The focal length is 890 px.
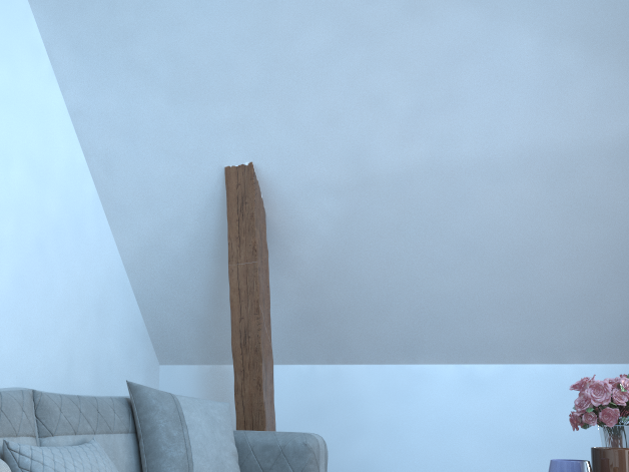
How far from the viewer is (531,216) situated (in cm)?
404

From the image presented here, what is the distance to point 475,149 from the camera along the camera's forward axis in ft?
12.9

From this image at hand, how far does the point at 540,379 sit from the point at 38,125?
8.88 ft

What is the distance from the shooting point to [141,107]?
4250mm

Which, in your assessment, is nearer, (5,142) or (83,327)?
(5,142)

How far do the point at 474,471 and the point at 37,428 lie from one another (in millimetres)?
2299

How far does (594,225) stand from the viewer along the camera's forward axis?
3.99 m

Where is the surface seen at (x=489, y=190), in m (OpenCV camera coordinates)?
(0.77, -0.20, 4.02)

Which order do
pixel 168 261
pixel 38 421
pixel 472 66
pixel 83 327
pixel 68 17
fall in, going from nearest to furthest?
1. pixel 38 421
2. pixel 472 66
3. pixel 68 17
4. pixel 83 327
5. pixel 168 261

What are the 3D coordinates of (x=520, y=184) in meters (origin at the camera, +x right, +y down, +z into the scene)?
(0.89, -0.22, 3.97)

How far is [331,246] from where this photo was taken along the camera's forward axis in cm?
438

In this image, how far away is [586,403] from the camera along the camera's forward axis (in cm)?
260

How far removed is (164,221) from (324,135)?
102 centimetres

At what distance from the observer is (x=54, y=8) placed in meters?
4.10

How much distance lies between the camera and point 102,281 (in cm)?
457

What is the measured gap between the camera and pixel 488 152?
3.93 m

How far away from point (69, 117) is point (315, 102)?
1.28 meters

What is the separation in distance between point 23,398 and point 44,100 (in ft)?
5.78

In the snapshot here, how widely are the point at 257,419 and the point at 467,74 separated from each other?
72.4 inches

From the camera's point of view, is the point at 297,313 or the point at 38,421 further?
the point at 297,313

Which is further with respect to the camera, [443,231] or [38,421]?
[443,231]

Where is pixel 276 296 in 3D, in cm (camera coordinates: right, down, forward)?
(-20, 31, 462)

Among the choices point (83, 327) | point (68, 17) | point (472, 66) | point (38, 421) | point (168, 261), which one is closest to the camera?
point (38, 421)
